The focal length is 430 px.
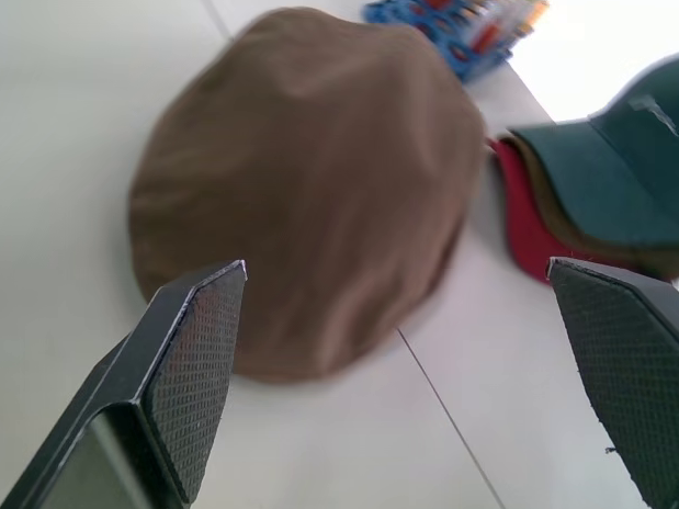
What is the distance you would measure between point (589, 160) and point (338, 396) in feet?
1.056

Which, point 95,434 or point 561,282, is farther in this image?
point 561,282

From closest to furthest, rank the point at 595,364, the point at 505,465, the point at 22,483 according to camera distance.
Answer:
the point at 22,483 → the point at 595,364 → the point at 505,465

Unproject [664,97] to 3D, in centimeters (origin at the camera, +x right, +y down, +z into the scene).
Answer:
(29.8, -14.5, 39.7)

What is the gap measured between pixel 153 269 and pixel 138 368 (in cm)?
17.7

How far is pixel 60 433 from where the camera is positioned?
2.10 inches

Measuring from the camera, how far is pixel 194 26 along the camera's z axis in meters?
0.357

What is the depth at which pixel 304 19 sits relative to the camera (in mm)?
264

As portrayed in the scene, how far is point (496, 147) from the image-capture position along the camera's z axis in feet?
1.354

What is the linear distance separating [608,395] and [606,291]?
0.062ft

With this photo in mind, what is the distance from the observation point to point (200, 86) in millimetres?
245

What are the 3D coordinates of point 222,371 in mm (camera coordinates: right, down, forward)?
(-23, 23, 85)

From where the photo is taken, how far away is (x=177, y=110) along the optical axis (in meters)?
0.249

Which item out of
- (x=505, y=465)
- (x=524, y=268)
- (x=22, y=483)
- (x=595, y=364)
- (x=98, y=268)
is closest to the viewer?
(x=22, y=483)

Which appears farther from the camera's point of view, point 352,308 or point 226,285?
point 352,308

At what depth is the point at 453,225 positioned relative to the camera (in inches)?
10.70

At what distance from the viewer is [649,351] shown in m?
0.068

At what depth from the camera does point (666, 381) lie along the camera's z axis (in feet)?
0.213

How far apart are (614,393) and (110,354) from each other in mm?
84

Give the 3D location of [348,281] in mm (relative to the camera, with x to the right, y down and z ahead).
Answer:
(5, 14, 220)

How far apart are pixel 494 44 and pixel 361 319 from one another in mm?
412

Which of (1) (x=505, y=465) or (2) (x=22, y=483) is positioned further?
(1) (x=505, y=465)
